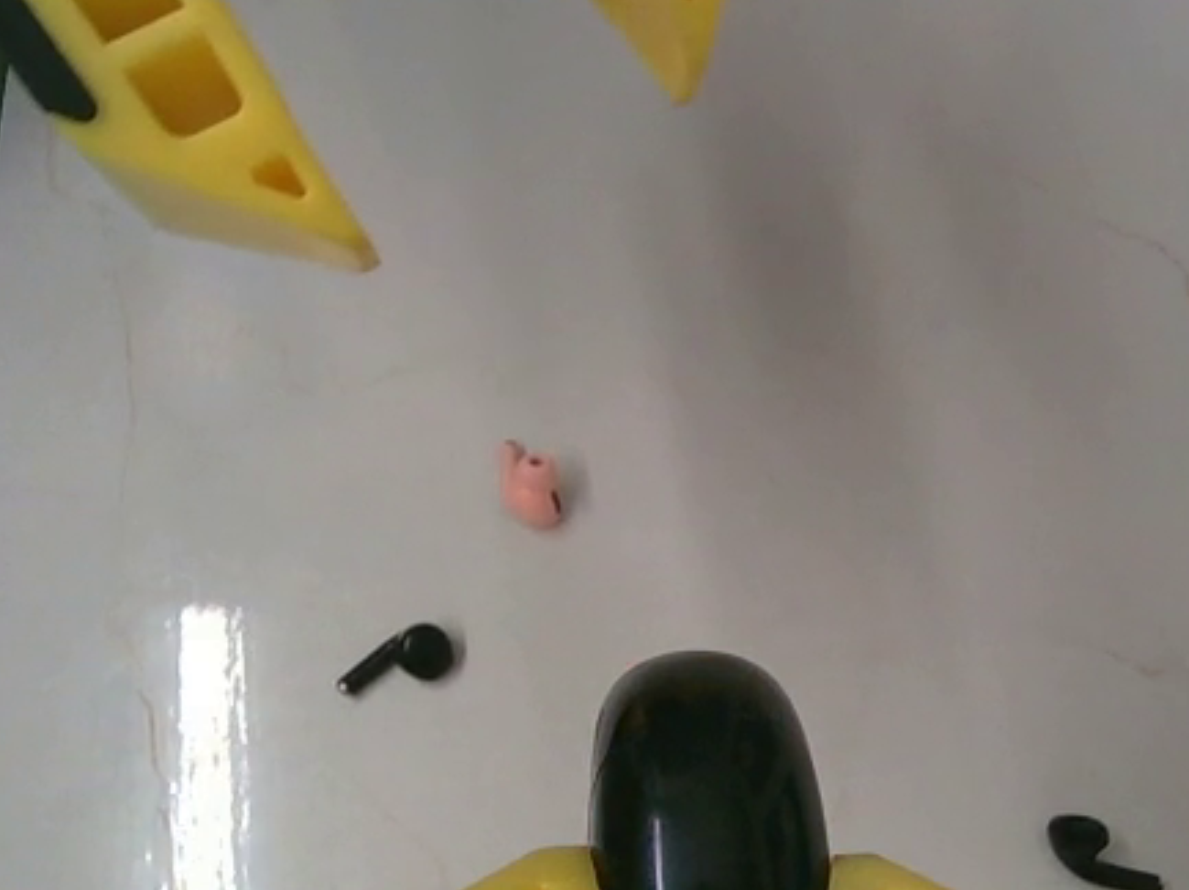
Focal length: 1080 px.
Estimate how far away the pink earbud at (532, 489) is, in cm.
32.1
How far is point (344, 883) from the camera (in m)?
0.280
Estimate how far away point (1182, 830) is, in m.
0.289
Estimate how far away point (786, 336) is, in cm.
35.8
